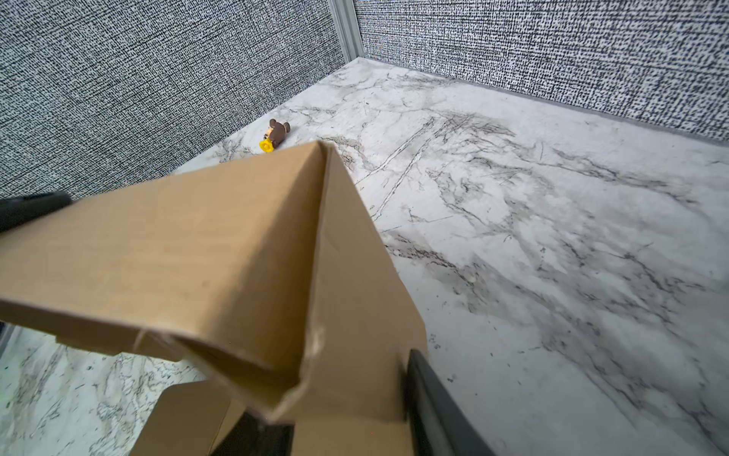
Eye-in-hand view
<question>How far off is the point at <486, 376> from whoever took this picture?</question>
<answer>16.0 cm</answer>
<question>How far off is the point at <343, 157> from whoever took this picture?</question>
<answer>35.8 cm</answer>
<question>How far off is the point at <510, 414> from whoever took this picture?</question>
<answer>14.7 cm</answer>
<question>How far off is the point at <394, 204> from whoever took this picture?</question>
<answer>27.4 cm</answer>
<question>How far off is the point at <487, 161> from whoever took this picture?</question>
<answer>27.1 cm</answer>
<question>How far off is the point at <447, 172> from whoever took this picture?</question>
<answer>28.0 cm</answer>
